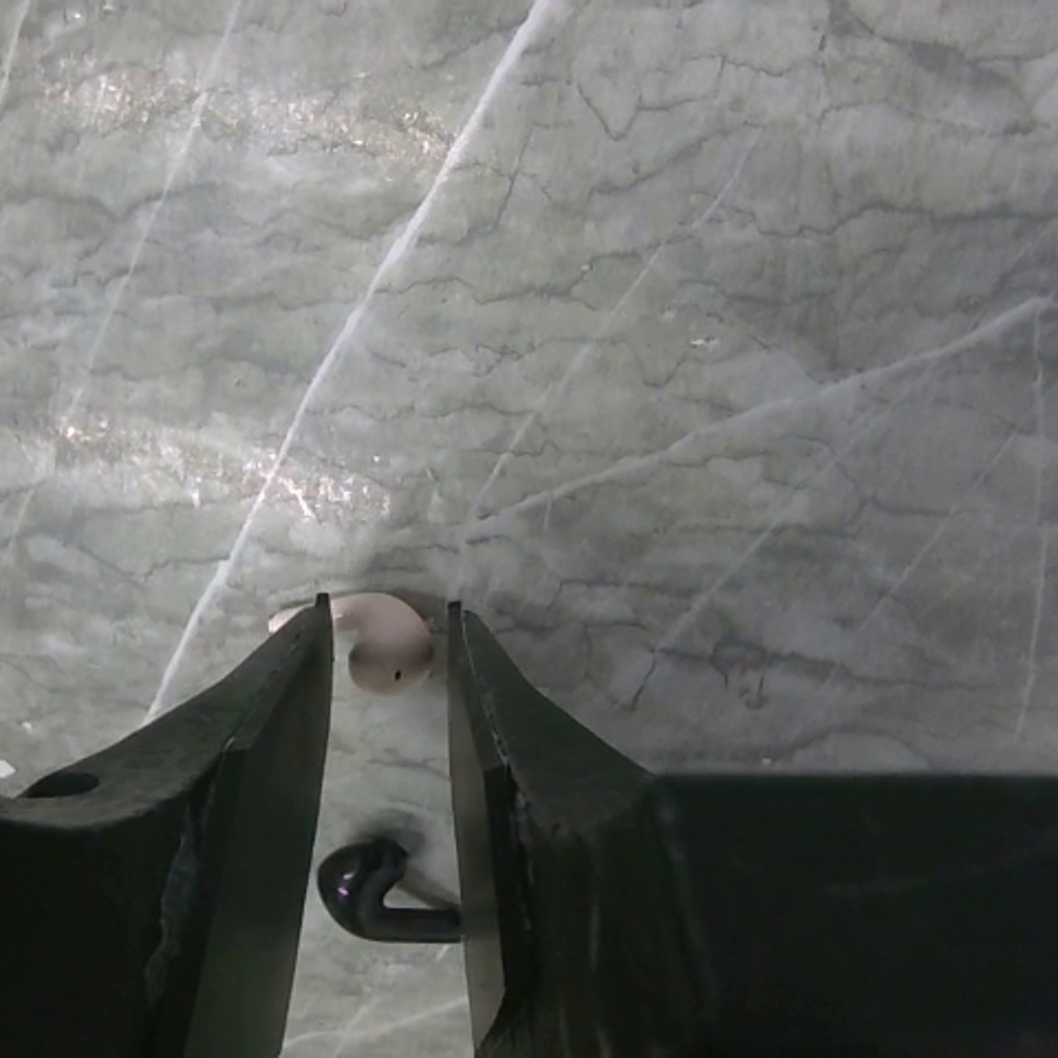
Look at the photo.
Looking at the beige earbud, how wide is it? 0.014 m
